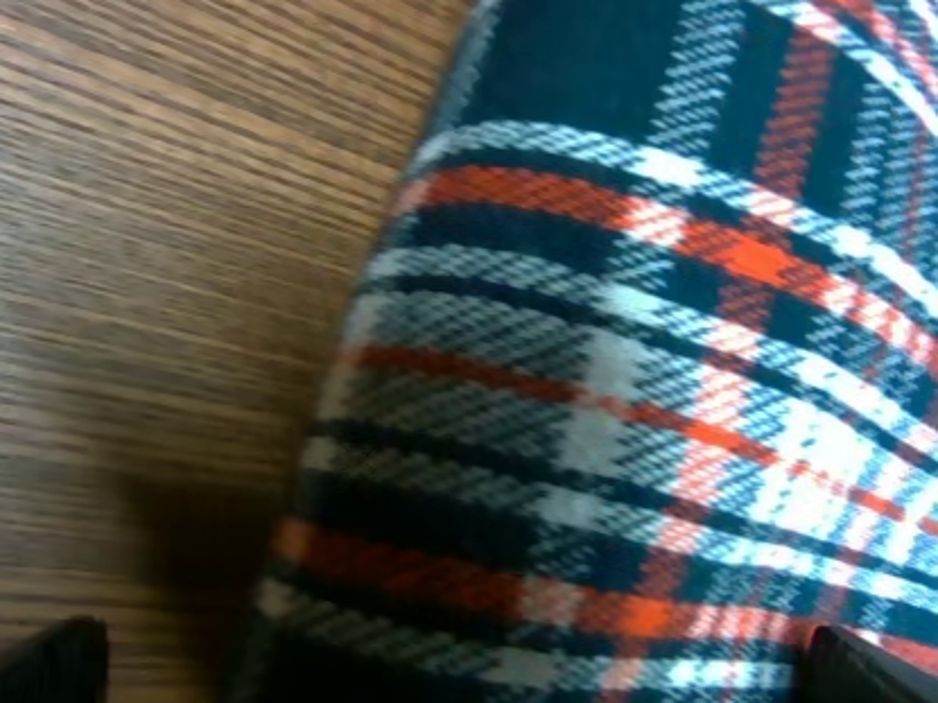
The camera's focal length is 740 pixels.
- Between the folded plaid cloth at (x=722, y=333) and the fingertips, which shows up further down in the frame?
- The fingertips
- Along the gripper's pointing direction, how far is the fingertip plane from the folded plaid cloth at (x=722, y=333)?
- 5 millimeters
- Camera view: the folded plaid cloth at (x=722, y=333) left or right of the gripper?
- Right
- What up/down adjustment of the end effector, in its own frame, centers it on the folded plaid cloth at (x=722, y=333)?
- Up: 44 millimeters
